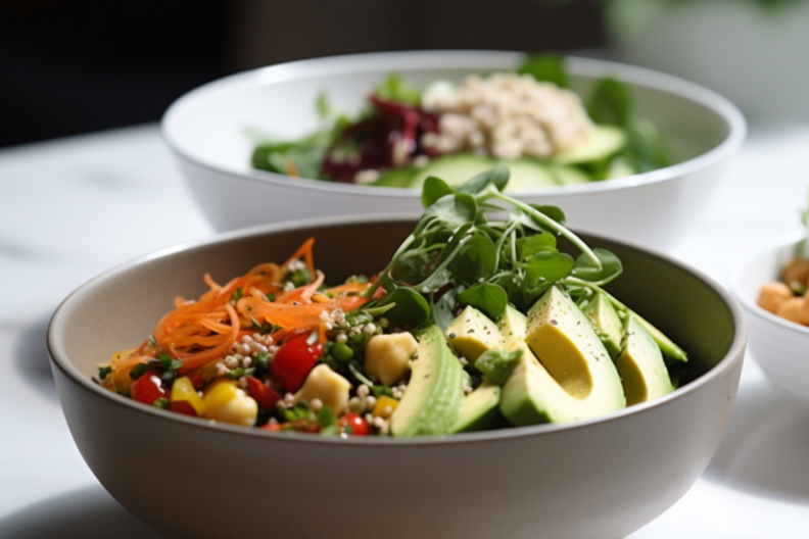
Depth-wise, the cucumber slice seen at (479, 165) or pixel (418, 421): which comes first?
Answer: Pixel (418, 421).
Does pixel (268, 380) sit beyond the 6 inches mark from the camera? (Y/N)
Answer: Y.
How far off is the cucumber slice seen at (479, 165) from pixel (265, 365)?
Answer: About 8.1 inches.
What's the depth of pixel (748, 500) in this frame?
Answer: About 16.8 inches.
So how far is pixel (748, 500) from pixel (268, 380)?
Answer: About 5.4 inches.
